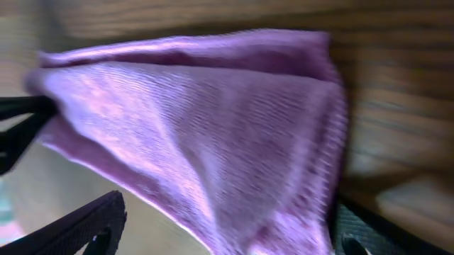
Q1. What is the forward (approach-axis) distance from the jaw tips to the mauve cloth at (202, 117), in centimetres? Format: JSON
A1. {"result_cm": 2.3}

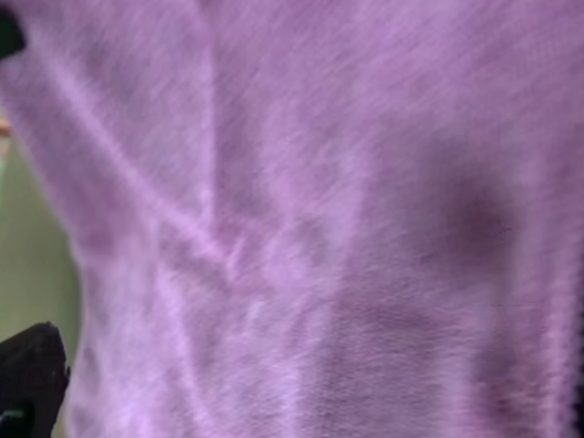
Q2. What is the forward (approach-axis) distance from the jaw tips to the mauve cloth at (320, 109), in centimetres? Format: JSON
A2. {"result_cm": 8.3}

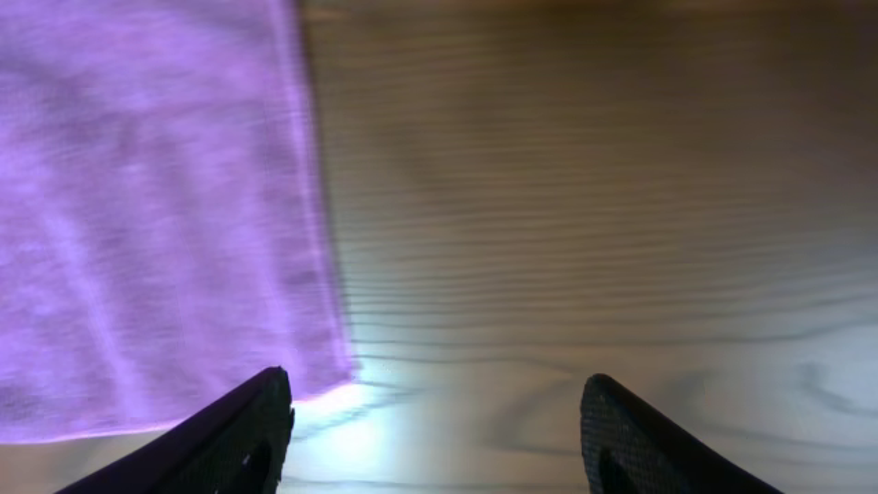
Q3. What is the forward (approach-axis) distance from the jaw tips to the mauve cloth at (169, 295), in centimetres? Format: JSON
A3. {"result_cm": 11.2}

